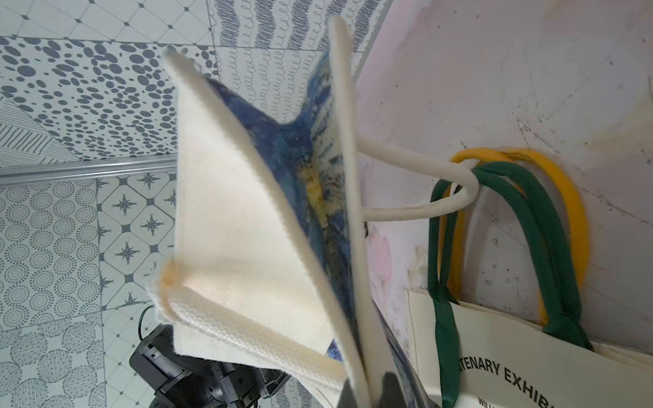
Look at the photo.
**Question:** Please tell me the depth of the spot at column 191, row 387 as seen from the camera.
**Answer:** 404 millimetres

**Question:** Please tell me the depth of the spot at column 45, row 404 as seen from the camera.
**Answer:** 716 millimetres

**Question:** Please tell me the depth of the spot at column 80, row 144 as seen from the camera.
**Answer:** 768 millimetres

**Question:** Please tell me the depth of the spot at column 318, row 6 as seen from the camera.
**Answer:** 510 millimetres

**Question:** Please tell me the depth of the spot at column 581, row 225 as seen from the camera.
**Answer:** 222 millimetres

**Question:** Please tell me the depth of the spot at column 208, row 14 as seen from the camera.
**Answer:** 500 millimetres

